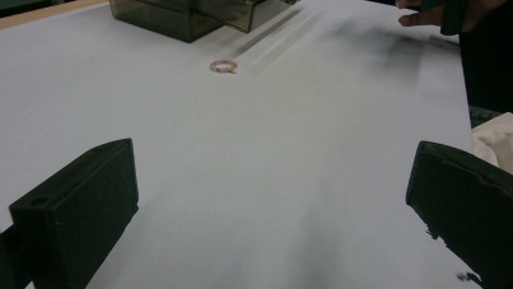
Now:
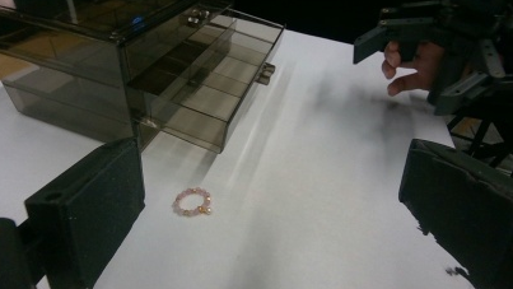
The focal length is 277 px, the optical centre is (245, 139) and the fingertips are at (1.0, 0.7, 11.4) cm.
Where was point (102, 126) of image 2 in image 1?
[167, 23]
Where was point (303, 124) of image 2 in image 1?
[321, 42]
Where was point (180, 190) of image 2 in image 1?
[216, 59]
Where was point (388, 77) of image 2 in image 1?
[400, 6]
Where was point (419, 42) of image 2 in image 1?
out of view
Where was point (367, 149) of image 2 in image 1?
[371, 61]
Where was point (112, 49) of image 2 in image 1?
out of view
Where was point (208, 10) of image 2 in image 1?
out of view
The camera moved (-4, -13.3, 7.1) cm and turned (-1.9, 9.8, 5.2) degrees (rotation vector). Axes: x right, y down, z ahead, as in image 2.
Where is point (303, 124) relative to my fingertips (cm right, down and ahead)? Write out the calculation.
Same point in image 1: (321, 42)
Lens distortion: small
Corrected for the turn = (321, 42) rotated by (1.9, -9.8, -5.2) degrees = (263, 30)
Parallax in y = 30 - 124 = -94 px
Pixels from centre = 30 - 139 = -109 px
Depth = (focal length · move down - pixels from centre · move ahead) / parallax = (277 · (-13.3) - (-109) · 7.1) / (-94) = (-3684.1 - (-773.9)) / (-94) = -2910.2 / (-94) = 31.0 cm
Right of the camera = (x - centre x) · depth / focal length = (303 - 245) · 31.0 / 277 = 6.5 cm
Down from the camera = (y - centre y) · depth / focal length = (124 - 139) · 31.0 / 277 = -1.7 cm
From the fingertips = (right, down, depth) - fingertips = (6.5, -1.7, 31.0) - (1.0, 0.7, 11.4) = (5.5, -2.4, 19.6) cm
If I closed now, would that point be between the fingertips? no
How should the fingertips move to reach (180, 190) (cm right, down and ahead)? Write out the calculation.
Same point in image 1: (216, 59)
Lens distortion: small
Corrected for the turn = (216, 59) rotated by (1.9, -9.8, -5.2) degrees = (158, 51)
Parallax in y = 51 - 190 = -139 px
Pixels from centre = 51 - 139 = -88 px
Depth = (focal length · move down - pixels from centre · move ahead) / parallax = (277 · (-13.3) - (-88) · 7.1) / (-139) = (-3684.1 - (-624.8)) / (-139) = -3059.3 / (-139) = 22.0 cm
Right of the camera = (x - centre x) · depth / focal length = (180 - 245) · 22.0 / 277 = -5.2 cm
Down from the camera = (y - centre y) · depth / focal length = (190 - 139) · 22.0 / 277 = 4.1 cm
From the fingertips = (right, down, depth) - fingertips = (-5.2, 4.1, 22.0) - (1.0, 0.7, 11.4) = (-6.2, 3.4, 10.6) cm
If I closed now, would that point be between the fingertips? no
